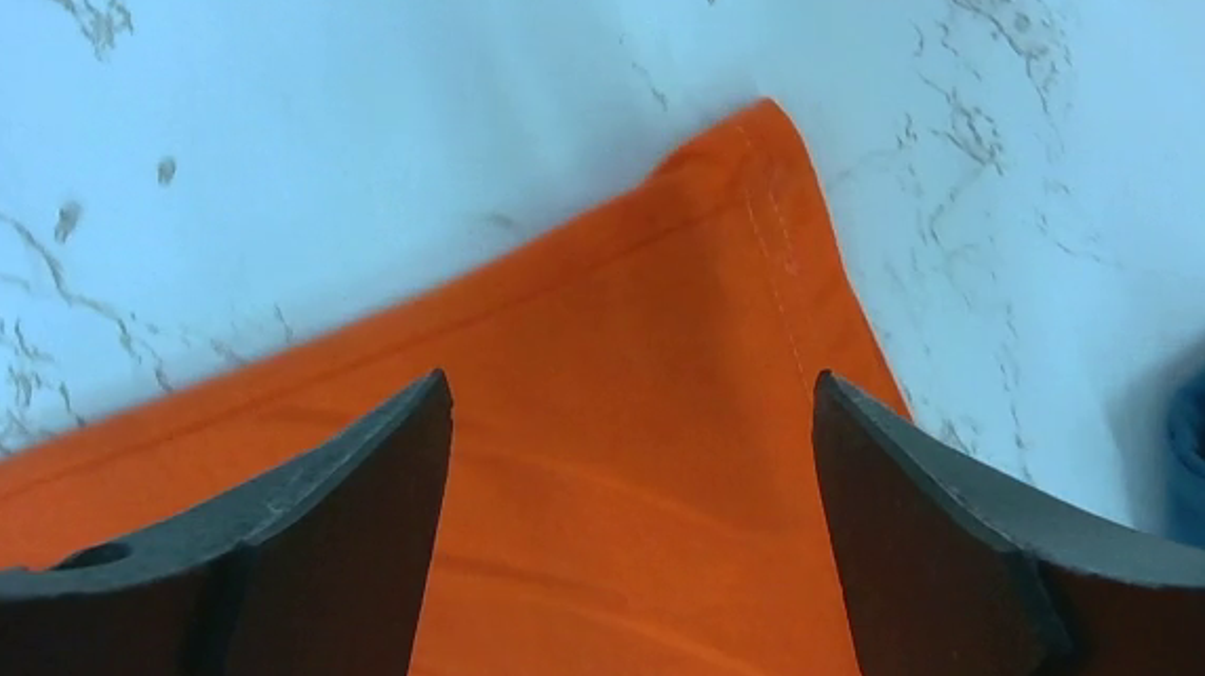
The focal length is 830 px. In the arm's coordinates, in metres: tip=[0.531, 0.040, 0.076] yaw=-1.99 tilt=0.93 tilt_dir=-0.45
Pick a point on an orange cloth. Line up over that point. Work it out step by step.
Orange cloth: at (633, 622)
Spot straight below the gripper: (622, 382)
Offset right in the image ~ 0.003 m
Offset up in the image ~ -0.058 m
Image right, in the arm's axes = (cos(yaw), sin(yaw)) = (cos(-1.99), sin(-1.99)) = (-0.407, -0.913)
Image up, in the arm's axes = (-sin(yaw), cos(yaw)) = (0.913, -0.407)
Move = offset right * image right + offset up * image up = 0.003 * (-0.407, -0.913) + (-0.058) * (0.913, -0.407) = (-0.054, 0.021) m
Target = tip + move = (0.531, 0.040) + (-0.054, 0.021) = (0.477, 0.061) m
Length of the move = sqrt((-0.054)**2 + 0.021**2) = 0.058 m
Lined up to begin with (within 0.02 m)? 0.058 >= 0.02, so no
